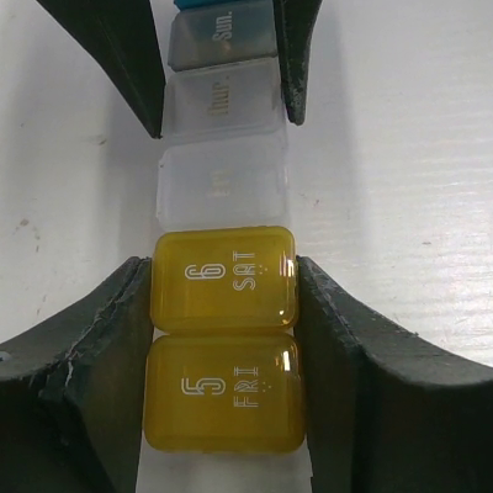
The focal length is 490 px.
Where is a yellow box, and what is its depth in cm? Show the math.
Location: (220, 392)
Opposite edges: (146, 393), (302, 393)
Size in the image = 302 - 146 = 156 px
Physical size: about 4.0 cm
Distance = focal length * physical size / size in the image = 490 * 4.0 / 156 = 12.6 cm
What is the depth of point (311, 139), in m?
0.175
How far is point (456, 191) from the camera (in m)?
0.160
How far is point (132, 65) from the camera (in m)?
0.134
